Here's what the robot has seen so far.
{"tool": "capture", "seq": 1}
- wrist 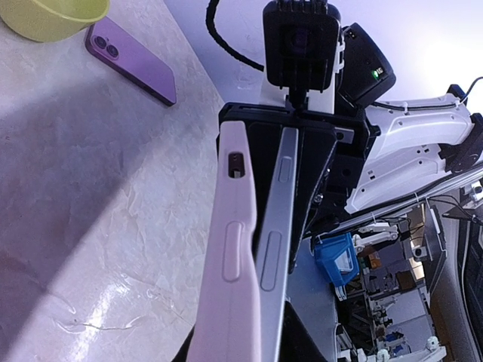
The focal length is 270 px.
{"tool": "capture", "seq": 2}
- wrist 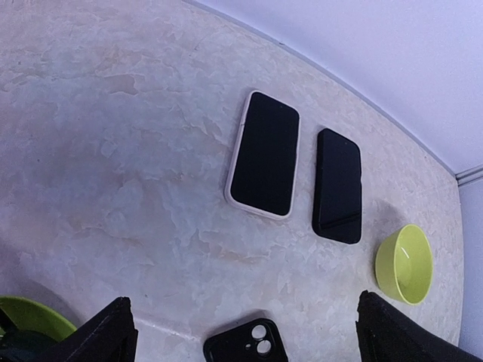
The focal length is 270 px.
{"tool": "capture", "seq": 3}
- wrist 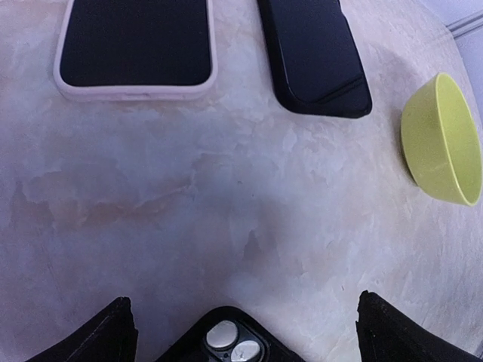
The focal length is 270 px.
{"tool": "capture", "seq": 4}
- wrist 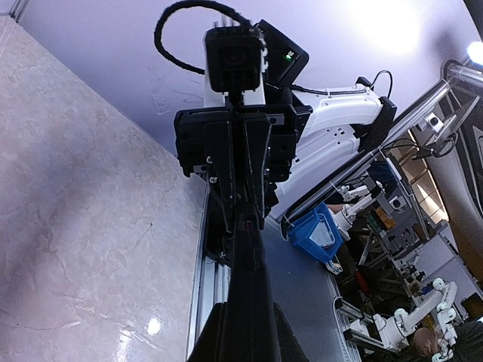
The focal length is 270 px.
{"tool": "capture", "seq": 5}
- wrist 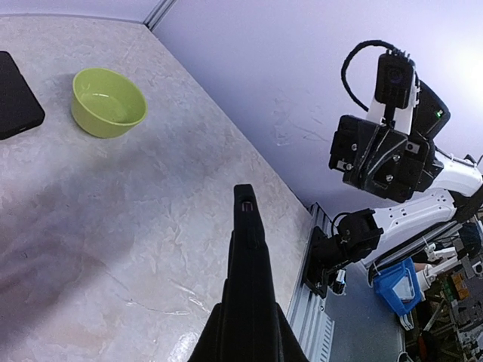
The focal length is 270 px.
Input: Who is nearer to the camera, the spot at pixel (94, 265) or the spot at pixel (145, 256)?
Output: the spot at pixel (94, 265)
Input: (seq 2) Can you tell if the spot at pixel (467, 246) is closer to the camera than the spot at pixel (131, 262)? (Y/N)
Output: N
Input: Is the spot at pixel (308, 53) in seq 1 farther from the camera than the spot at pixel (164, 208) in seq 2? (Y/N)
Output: N
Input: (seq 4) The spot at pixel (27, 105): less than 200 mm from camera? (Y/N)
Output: N
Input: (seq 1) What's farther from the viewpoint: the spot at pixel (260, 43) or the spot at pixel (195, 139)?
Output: the spot at pixel (260, 43)
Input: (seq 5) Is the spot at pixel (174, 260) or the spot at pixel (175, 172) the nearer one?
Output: the spot at pixel (174, 260)
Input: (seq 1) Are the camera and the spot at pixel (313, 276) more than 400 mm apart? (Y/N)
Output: Y
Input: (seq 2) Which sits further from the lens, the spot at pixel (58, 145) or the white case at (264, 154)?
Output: the white case at (264, 154)
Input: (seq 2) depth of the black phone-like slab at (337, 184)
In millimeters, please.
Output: 326 mm
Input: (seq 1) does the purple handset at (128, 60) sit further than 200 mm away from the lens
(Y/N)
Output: Y
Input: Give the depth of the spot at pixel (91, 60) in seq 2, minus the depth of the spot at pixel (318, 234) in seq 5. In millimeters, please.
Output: -371 mm
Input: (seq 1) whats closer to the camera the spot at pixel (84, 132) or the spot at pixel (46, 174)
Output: the spot at pixel (46, 174)
